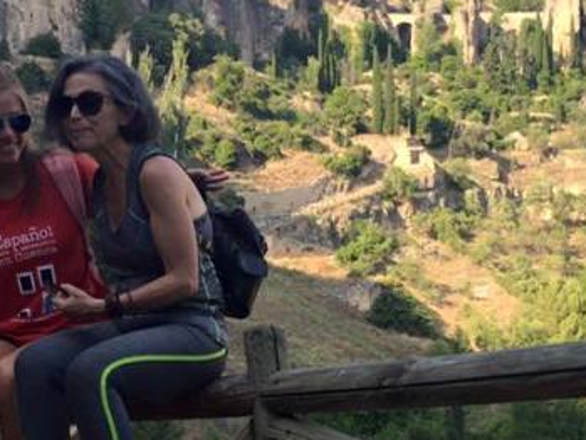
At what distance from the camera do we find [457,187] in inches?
2225

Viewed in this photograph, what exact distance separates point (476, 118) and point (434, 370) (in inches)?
2619

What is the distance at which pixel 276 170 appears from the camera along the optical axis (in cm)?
5483

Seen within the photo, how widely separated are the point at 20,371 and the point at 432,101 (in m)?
67.3

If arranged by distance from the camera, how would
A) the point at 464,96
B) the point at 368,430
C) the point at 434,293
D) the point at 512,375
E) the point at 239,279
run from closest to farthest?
the point at 512,375
the point at 239,279
the point at 368,430
the point at 434,293
the point at 464,96

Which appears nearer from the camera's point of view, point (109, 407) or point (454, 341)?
point (109, 407)

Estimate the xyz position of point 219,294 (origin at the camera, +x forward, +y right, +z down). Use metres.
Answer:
(2.46, -0.16, 0.17)

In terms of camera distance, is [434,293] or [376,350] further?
[434,293]

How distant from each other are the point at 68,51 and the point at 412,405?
54.0 meters

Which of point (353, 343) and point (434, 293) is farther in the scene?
point (434, 293)

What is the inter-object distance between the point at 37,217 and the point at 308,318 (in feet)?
105

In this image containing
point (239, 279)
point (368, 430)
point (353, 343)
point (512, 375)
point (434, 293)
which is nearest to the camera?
point (512, 375)

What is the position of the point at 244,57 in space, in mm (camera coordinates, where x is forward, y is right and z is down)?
(76686, -3374, -11101)

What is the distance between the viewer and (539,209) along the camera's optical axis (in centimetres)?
5579

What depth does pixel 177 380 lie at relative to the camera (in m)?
2.35

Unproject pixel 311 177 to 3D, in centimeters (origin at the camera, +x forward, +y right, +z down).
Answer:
(5439, 86, -207)

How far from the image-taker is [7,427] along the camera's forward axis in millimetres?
2458

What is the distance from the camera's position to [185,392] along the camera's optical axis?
2.48 m

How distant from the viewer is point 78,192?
2559 mm

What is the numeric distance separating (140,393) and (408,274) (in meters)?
42.9

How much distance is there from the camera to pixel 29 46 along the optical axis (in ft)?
160

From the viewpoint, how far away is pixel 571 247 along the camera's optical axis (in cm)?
5260

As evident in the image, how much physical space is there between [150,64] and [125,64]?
173 ft
